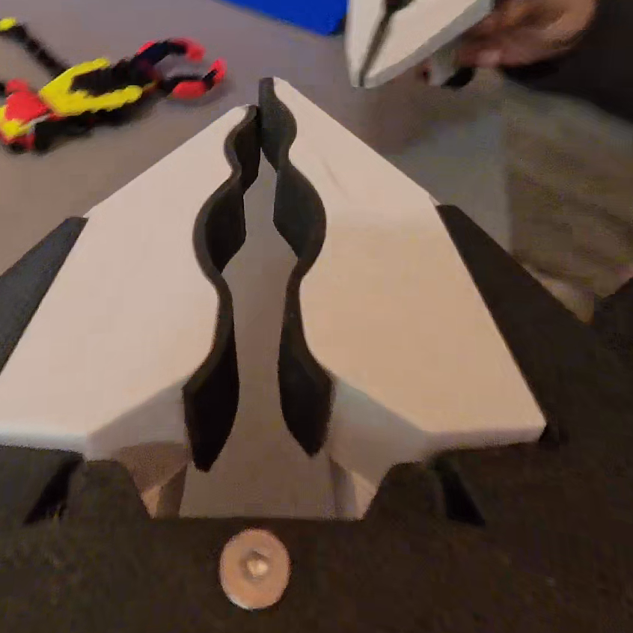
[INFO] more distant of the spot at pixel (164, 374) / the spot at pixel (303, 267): the spot at pixel (303, 267)
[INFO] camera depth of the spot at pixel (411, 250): 90mm
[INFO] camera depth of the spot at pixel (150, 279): 83mm
